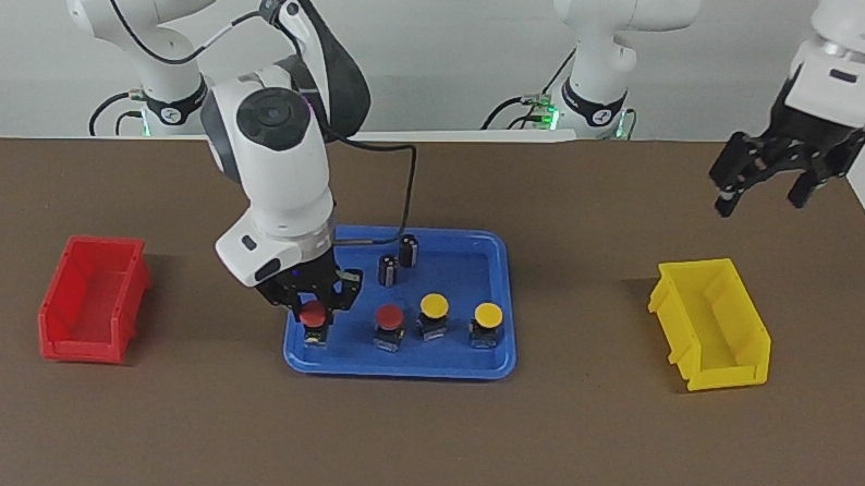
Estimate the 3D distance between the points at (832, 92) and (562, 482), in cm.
55.3
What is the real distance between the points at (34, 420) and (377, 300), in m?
0.512
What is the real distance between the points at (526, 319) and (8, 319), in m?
0.785
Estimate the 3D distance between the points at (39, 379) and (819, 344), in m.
1.152
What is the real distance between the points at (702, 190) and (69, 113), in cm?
169.1
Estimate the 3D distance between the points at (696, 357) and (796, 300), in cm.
26.3
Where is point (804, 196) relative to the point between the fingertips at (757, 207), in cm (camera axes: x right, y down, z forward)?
4.5, -1.1, -1.3
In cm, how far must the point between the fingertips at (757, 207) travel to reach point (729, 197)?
6.2
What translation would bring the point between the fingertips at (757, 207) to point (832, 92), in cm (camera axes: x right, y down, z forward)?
-4.0, -8.0, -18.6
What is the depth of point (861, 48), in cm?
56.8
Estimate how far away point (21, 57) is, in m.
1.789
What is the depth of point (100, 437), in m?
0.904
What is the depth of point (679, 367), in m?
0.969
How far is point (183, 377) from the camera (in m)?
0.960
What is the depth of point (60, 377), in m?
0.954
